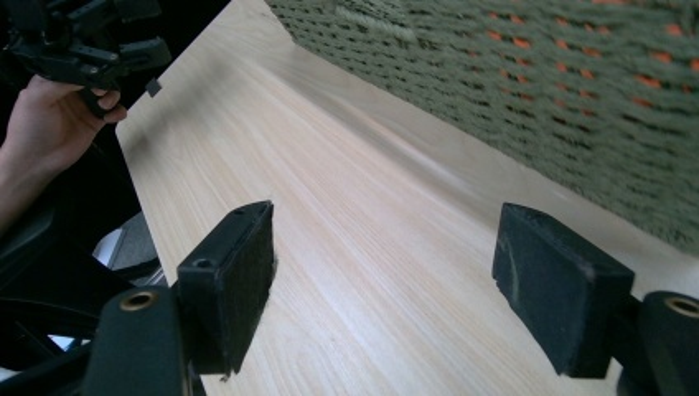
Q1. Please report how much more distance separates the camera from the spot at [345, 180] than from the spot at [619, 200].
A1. roughly 10.8 centimeters

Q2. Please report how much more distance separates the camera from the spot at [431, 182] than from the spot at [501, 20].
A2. roughly 9.9 centimeters

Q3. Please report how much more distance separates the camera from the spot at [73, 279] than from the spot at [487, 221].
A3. roughly 26.0 centimeters

